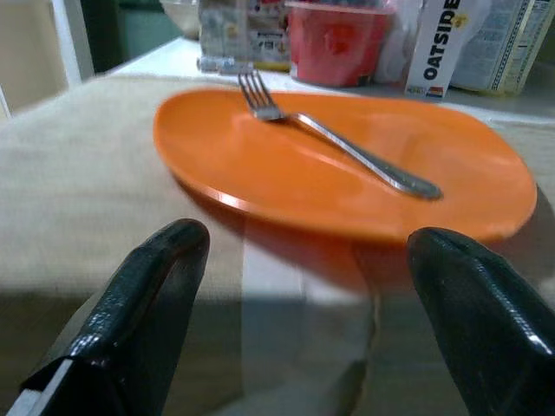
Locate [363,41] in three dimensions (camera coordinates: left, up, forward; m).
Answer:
(-0.090, 0.182, 0.381)

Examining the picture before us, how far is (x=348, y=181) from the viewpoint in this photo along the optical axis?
19.1cm

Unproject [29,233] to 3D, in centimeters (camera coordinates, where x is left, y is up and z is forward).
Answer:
(9.8, -1.0, 13.6)

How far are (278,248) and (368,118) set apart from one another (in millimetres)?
179

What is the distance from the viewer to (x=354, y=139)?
0.801 ft

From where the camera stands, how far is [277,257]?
0.448 ft

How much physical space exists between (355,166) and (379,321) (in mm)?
103

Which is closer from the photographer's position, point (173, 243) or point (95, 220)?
point (173, 243)

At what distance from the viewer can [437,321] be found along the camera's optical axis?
8.4cm

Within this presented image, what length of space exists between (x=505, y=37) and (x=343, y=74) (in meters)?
0.184

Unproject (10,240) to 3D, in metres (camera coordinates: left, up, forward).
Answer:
(0.102, -0.012, 0.131)

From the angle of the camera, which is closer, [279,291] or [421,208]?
[279,291]

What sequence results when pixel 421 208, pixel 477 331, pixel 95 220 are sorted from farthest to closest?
1. pixel 421 208
2. pixel 95 220
3. pixel 477 331

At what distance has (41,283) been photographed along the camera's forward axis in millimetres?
116

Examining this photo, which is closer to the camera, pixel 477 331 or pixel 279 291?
pixel 477 331

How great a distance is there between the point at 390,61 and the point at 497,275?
391 millimetres

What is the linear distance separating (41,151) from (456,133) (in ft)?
0.876

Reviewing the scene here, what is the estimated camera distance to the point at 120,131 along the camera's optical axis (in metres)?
0.236

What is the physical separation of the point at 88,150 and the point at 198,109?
7.9 centimetres

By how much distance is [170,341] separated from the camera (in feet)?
0.246

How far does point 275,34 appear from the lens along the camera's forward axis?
452 millimetres

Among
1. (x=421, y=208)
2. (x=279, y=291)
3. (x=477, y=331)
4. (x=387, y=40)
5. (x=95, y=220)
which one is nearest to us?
(x=477, y=331)

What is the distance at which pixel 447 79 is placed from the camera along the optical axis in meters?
0.386
